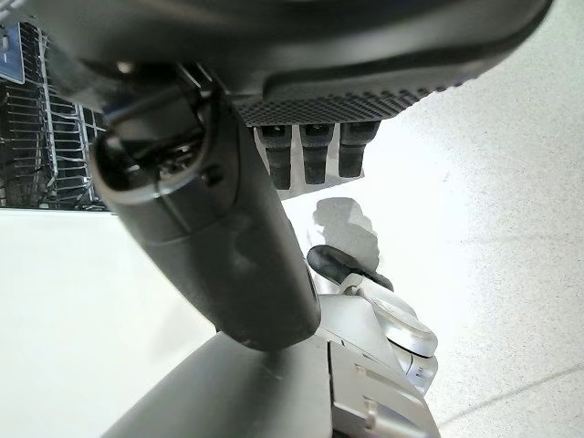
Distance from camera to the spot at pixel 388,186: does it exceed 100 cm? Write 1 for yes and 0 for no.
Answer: 0
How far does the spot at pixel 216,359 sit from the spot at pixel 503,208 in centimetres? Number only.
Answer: 69.5
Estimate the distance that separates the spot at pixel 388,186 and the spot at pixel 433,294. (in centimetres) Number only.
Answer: 26.4
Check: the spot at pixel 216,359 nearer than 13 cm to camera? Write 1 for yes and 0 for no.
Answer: 1
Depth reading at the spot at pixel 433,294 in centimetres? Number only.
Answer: 62.0
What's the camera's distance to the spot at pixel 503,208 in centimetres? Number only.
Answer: 59.1
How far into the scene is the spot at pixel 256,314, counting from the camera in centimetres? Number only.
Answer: 7.5
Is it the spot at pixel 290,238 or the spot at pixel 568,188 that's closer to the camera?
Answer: spot at pixel 290,238
